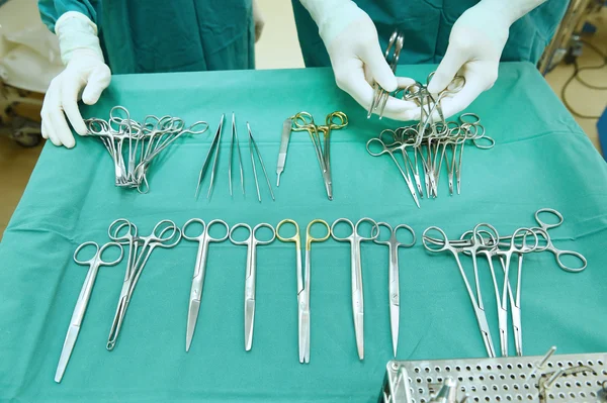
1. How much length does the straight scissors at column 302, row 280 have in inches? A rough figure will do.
7 in.
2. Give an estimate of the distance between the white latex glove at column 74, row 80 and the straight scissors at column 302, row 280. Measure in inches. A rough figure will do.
19 in.
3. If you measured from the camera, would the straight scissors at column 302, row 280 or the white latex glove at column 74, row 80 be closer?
The straight scissors.
